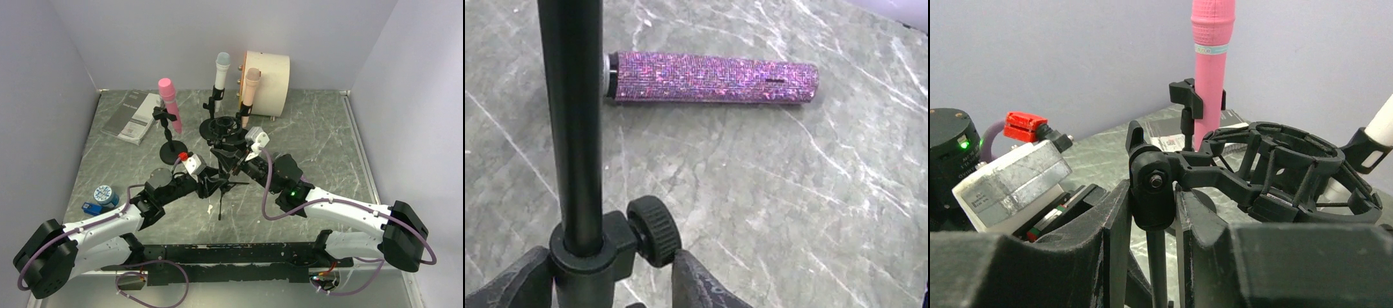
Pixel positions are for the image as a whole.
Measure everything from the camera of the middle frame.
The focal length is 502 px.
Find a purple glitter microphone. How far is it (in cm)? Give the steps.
Pixel: (710, 80)
Edges: (712, 102), (713, 57)
Size in the image = √((713 - 712)² + (102 - 57)²) = 45 px
True size ≈ 3.8 cm
Distance = focal length · true size / size in the image = 502 · 3.8 / 45 = 42.4 cm
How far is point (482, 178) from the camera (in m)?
0.371
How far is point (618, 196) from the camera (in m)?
0.377
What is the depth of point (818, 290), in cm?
35.0
